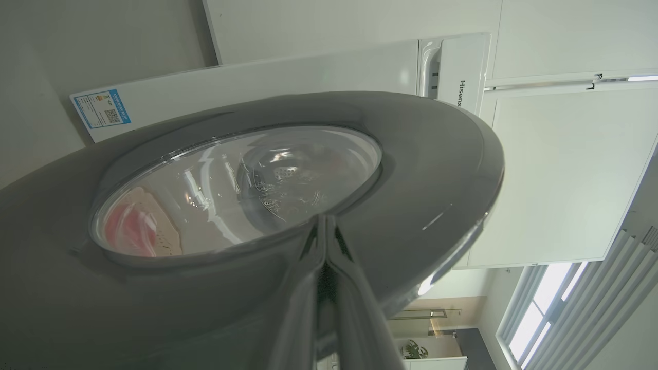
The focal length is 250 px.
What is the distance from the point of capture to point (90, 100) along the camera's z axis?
389 mm

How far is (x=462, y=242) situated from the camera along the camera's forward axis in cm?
9.4

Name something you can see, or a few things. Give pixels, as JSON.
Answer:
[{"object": "window", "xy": [539, 308]}]
